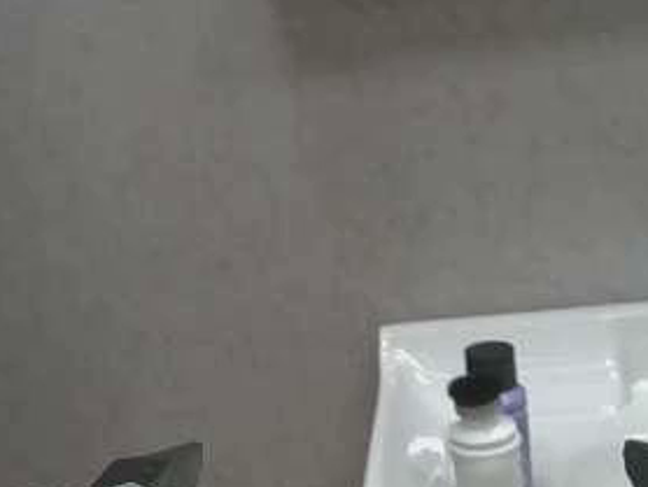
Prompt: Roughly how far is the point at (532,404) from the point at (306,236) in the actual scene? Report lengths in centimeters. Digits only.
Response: 25.4

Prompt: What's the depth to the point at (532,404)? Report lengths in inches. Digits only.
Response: 31.0

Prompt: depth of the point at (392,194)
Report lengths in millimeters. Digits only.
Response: 837

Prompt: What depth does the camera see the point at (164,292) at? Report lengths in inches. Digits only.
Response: 34.9

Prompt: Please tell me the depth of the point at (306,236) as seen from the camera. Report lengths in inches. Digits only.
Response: 33.7

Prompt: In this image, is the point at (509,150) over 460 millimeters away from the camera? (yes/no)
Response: yes

